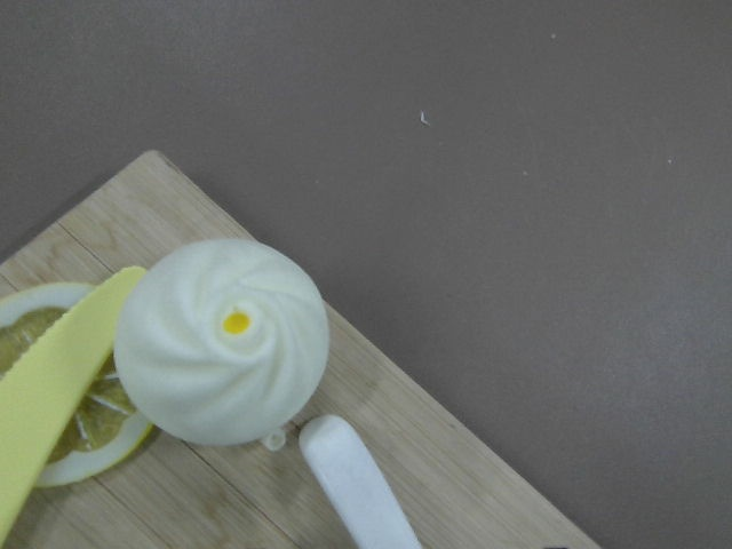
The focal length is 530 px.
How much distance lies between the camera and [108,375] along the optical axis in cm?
15.4

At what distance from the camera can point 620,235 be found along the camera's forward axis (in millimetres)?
246

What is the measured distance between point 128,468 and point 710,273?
0.260 meters

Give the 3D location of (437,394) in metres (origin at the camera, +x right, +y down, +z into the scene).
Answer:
(0.027, 0.044, 0.200)

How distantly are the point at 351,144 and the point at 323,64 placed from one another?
0.039m

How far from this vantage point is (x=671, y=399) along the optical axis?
227mm

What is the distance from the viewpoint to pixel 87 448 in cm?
14.8

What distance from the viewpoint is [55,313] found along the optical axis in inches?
6.12

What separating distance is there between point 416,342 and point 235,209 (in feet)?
0.280

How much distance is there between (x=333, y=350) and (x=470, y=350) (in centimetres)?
6.0

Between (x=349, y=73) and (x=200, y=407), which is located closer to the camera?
(x=200, y=407)

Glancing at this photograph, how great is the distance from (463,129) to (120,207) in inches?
5.79

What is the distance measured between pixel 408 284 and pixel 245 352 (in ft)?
0.303

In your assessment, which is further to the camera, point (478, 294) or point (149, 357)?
point (478, 294)

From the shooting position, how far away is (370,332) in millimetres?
201

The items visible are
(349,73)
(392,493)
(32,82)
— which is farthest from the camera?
(349,73)

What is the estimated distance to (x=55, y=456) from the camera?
145 millimetres

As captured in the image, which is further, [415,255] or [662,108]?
[662,108]

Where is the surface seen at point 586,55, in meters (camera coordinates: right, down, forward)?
(0.113, -0.115, 0.274)

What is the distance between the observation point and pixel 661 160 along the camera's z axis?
0.873 ft

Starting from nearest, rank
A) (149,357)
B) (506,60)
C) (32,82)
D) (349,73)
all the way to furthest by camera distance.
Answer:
(149,357) → (32,82) → (349,73) → (506,60)

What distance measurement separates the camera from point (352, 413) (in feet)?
0.576

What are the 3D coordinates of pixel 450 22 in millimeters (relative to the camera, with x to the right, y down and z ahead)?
(40, -123, 256)
